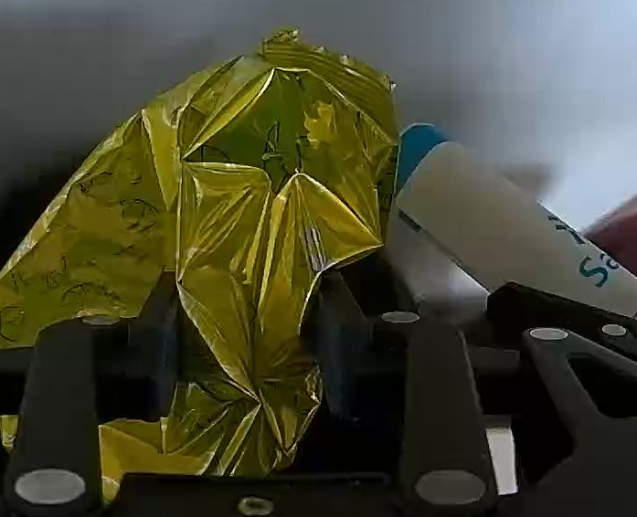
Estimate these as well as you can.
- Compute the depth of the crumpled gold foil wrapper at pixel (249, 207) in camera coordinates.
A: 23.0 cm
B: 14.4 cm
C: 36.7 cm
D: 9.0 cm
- B
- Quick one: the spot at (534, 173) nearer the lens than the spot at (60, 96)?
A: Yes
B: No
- B
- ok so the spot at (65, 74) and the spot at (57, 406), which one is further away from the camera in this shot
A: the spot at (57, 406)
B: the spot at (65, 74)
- B
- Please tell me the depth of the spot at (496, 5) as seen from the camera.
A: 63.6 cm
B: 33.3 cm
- B
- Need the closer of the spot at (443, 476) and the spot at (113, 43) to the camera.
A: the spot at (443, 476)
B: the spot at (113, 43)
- A
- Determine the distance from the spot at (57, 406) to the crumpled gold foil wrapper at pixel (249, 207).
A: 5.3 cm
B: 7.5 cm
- B
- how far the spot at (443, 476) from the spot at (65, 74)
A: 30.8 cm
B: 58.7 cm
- A
